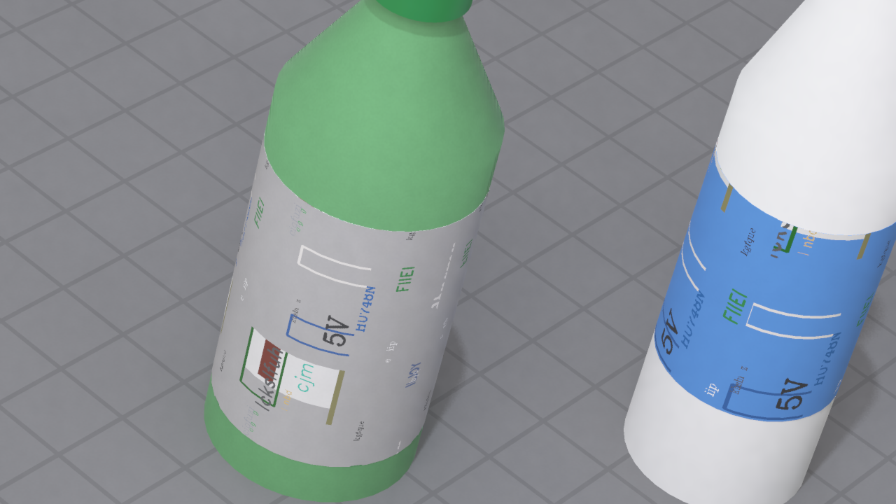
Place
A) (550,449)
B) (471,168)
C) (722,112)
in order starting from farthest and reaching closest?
(722,112)
(550,449)
(471,168)

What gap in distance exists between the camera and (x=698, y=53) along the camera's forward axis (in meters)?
1.23

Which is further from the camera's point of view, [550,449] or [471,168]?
[550,449]

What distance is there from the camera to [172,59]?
1.16 metres

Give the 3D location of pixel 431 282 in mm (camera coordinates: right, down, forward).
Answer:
(-5, 9, 956)

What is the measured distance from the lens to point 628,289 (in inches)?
43.80

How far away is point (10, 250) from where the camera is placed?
1062 mm

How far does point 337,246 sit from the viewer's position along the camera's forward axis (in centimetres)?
94.1

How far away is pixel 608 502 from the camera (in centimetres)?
102.9

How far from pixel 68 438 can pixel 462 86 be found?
0.17 meters

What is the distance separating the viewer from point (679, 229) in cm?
114.4

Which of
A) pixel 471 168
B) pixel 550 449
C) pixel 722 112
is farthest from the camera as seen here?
pixel 722 112

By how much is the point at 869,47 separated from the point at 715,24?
30.8 cm

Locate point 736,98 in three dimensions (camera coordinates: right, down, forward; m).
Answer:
(0.084, -0.045, 0.970)

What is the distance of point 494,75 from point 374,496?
9.07 inches

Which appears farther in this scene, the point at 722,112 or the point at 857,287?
the point at 722,112

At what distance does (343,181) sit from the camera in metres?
0.93

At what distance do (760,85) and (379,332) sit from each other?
131 mm

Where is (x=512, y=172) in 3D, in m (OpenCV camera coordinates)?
(0.022, -0.027, 1.149)

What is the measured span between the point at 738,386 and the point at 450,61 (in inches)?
5.96

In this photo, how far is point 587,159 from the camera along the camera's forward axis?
3.817ft
